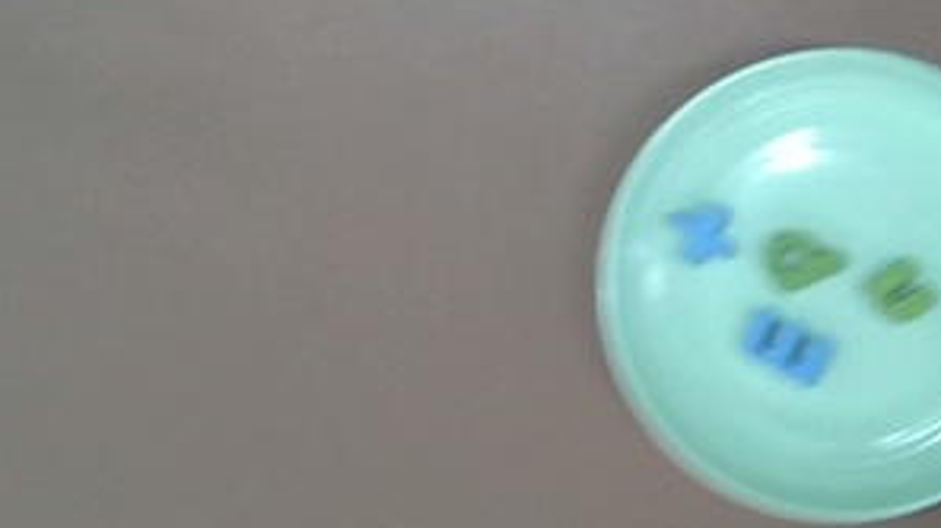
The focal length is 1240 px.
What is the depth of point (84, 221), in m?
0.61
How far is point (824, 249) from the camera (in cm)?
53.9
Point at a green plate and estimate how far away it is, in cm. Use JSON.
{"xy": [840, 259], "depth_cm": 53.8}
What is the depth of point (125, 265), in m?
0.61
